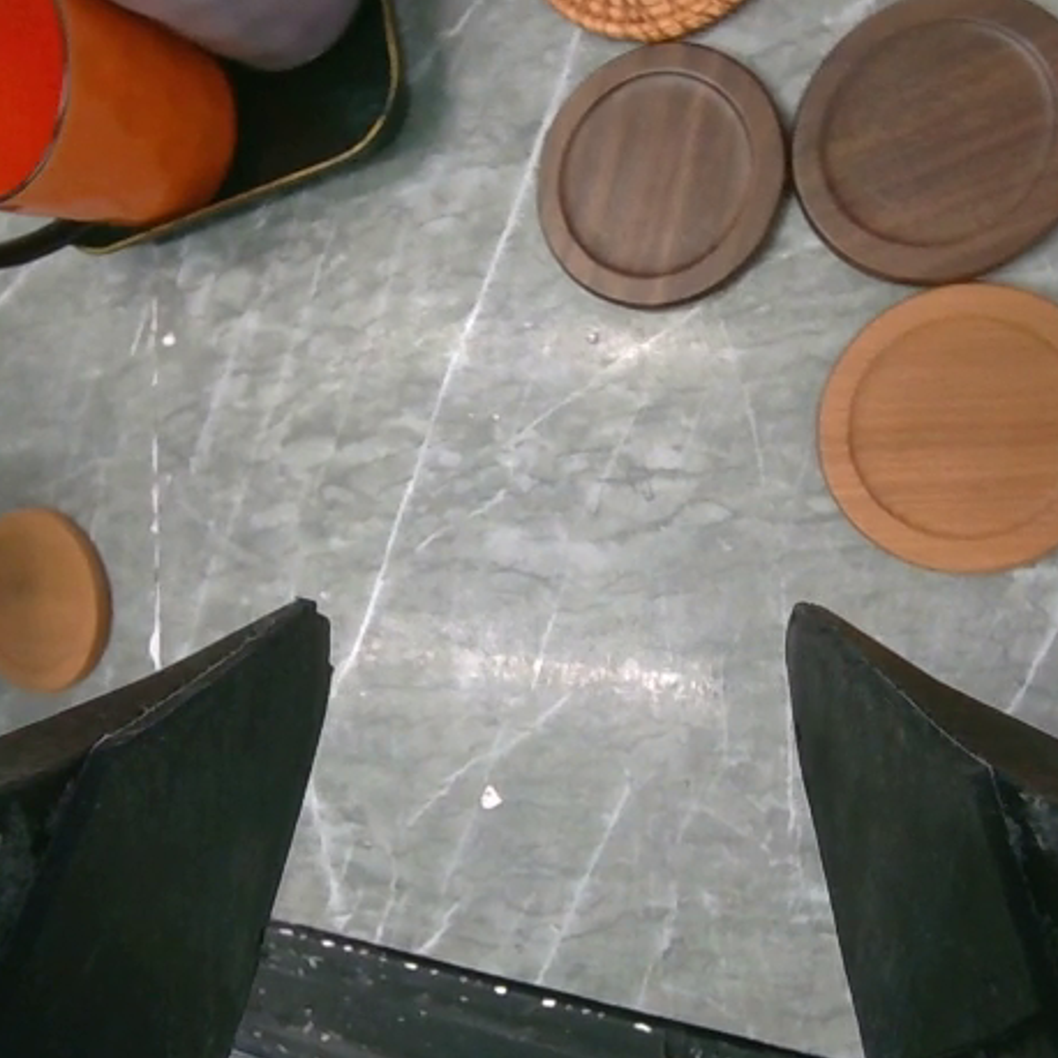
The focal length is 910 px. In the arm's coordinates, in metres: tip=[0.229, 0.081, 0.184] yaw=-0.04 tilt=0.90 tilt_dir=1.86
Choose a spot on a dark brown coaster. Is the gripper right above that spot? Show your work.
Dark brown coaster: pixel (948, 121)
Spot straight below the gripper: (772, 540)
Offset right in the picture ≈ 0.055 m
Offset up in the picture ≈ 0.131 m
Picture right, in the arm's axes = (cos(yaw), sin(yaw)) = (cos(-0.04), sin(-0.04)) = (0.999, -0.040)
Picture up, in the arm's axes = (-sin(yaw), cos(yaw)) = (0.040, 0.999)
Move = offset right * picture right + offset up * picture up = 0.055 * (0.999, -0.040) + 0.131 * (0.040, 0.999) = (0.060, 0.129) m
Target = tip + move = (0.229, 0.081) + (0.060, 0.129) = (0.289, 0.210) m
Distance to move = sqrt(0.060^2 + 0.129^2) = 0.142 m
Lined up (within 0.02 m)? 0.142 >= 0.02, so no
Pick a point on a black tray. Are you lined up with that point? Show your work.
Black tray: pixel (310, 118)
Spot straight below the gripper: (772, 540)
Offset right in the picture ≈ -0.183 m
Offset up in the picture ≈ 0.165 m
Picture right, in the arm's axes = (cos(yaw), sin(yaw)) = (cos(-0.04), sin(-0.04)) = (0.999, -0.040)
Picture up, in the arm's axes = (-sin(yaw), cos(yaw)) = (0.040, 0.999)
Move = offset right * picture right + offset up * picture up = -0.183 * (0.999, -0.040) + 0.165 * (0.040, 0.999) = (-0.176, 0.172) m
Target = tip + move = (0.229, 0.081) + (-0.176, 0.172) = (0.053, 0.253) m
Distance to move = sqrt((-0.176)^2 + 0.172^2) = 0.246 m
Lined up (within 0.02 m)? 0.246 >= 0.02, so no
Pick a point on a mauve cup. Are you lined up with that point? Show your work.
Mauve cup: pixel (271, 15)
Spot straight below the gripper: (772, 540)
Offset right in the picture ≈ -0.168 m
Offset up in the picture ≈ 0.185 m
Picture right, in the arm's axes = (cos(yaw), sin(yaw)) = (cos(-0.04), sin(-0.04)) = (0.999, -0.040)
Picture up, in the arm's axes = (-sin(yaw), cos(yaw)) = (0.040, 0.999)
Move = offset right * picture right + offset up * picture up = -0.168 * (0.999, -0.040) + 0.185 * (0.040, 0.999) = (-0.160, 0.192) m
Target = tip + move = (0.229, 0.081) + (-0.160, 0.192) = (0.069, 0.273) m
Distance to move = sqrt((-0.160)^2 + 0.192^2) = 0.250 m
Lined up (within 0.02 m)? 0.250 >= 0.02, so no
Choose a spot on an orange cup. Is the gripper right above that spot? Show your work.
Orange cup: pixel (70, 79)
Spot straight below the gripper: (772, 540)
Offset right in the picture ≈ -0.212 m
Offset up in the picture ≈ 0.154 m
Picture right, in the arm's axes = (cos(yaw), sin(yaw)) = (cos(-0.04), sin(-0.04)) = (0.999, -0.040)
Picture up, in the arm's axes = (-sin(yaw), cos(yaw)) = (0.040, 0.999)
Move = offset right * picture right + offset up * picture up = -0.212 * (0.999, -0.040) + 0.154 * (0.040, 0.999) = (-0.206, 0.162) m
Target = tip + move = (0.229, 0.081) + (-0.206, 0.162) = (0.023, 0.243) m
Distance to move = sqrt((-0.206)^2 + 0.162^2) = 0.262 m
Lined up (within 0.02 m)? 0.262 >= 0.02, so no
